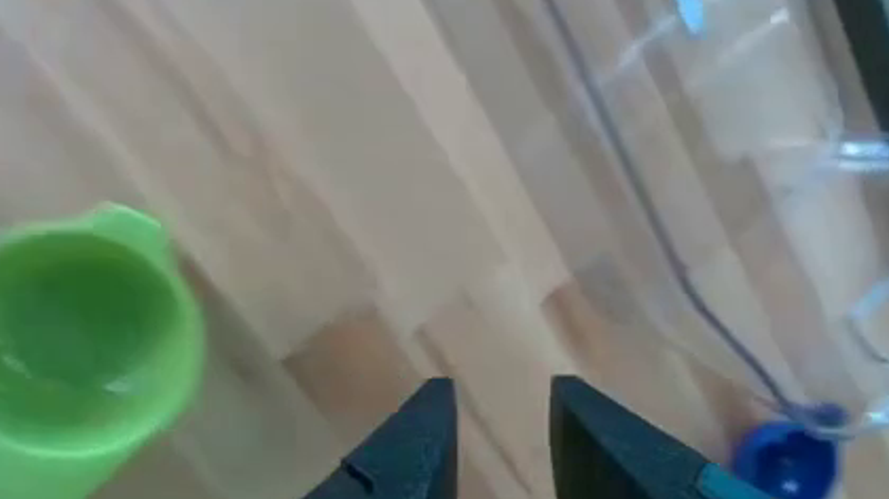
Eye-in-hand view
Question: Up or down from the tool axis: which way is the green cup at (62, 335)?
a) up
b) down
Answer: b

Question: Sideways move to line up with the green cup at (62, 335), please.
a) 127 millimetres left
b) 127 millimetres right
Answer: a

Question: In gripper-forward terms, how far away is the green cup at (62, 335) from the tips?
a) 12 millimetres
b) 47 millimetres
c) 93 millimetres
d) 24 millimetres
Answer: c

